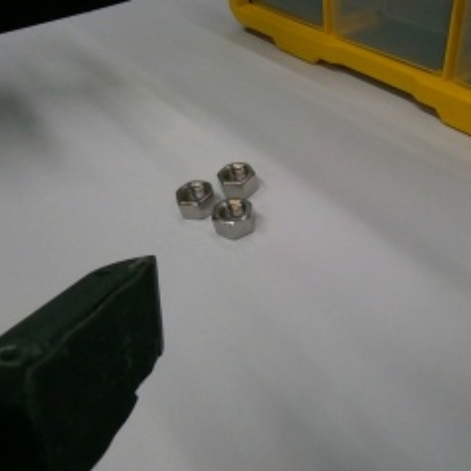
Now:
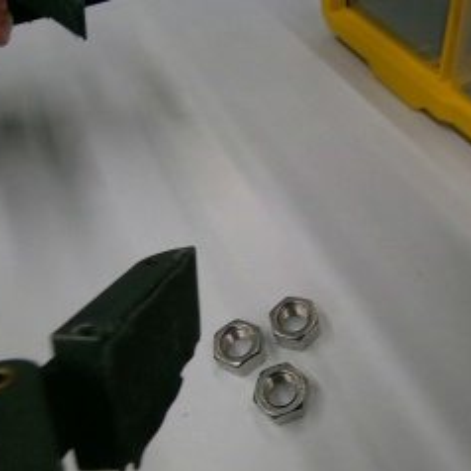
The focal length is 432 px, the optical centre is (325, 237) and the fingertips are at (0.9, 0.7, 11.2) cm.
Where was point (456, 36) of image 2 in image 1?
[330, 2]
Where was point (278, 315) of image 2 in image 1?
[223, 174]
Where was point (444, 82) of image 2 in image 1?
[329, 35]
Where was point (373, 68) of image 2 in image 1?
[277, 42]
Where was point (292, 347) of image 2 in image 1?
[238, 194]
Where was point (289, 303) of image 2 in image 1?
[232, 164]
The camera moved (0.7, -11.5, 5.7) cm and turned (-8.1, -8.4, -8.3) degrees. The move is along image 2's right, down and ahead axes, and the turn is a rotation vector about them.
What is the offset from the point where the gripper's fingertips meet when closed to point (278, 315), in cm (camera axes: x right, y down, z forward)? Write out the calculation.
Match in image 1: (223, 174)
Lens distortion: small
With the camera's turn undone = (223, 174) rotated by (8.1, 8.4, 8.3) degrees = (300, 102)
Parallax in y = 102 - 315 = -213 px
Pixels from centre = 102 - 237 = -135 px
Depth = (focal length * move down - pixels from centre * move ahead) / parallax = (432 * (-11.5) - (-135) * 5.7) / (-213) = (-4968 - (-769.5)) / (-213) = -4198.5 / (-213) = 19.7 cm
Right of the camera = (x - centre x) * depth / focal length = (278 - 325) * 19.7 / 432 = -2.1 cm
Down from the camera = (y - centre y) * depth / focal length = (315 - 237) * 19.7 / 432 = 3.6 cm
From the fingertips = (right, down, depth) - fingertips = (-2.1, 3.6, 19.7) - (0.9, 0.7, 11.2) = (-3.0, 2.9, 8.5) cm
Would closing now pinch that exact spot? no
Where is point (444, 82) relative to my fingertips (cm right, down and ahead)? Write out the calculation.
Match in image 1: (329, 35)
Lens distortion: small
With the camera's turn undone = (329, 35) rotated by (8.1, 8.4, 8.3) degrees = (433, -42)
Parallax in y = -42 - 82 = -124 px
Pixels from centre = -42 - 237 = -279 px
Depth = (focal length * move down - pixels from centre * move ahead) / parallax = (432 * (-11.5) - (-279) * 5.7) / (-124) = (-4968 - (-1590.3)) / (-124) = -3377.7 / (-124) = 27.2 cm
Right of the camera = (x - centre x) * depth / focal length = (444 - 325) * 27.2 / 432 = 7.5 cm
Down from the camera = (y - centre y) * depth / focal length = (82 - 237) * 27.2 / 432 = -9.8 cm
From the fingertips = (right, down, depth) - fingertips = (7.5, -9.8, 27.2) - (0.9, 0.7, 11.2) = (6.6, -10.5, 16.0) cm
Would closing now pinch that exact spot? no
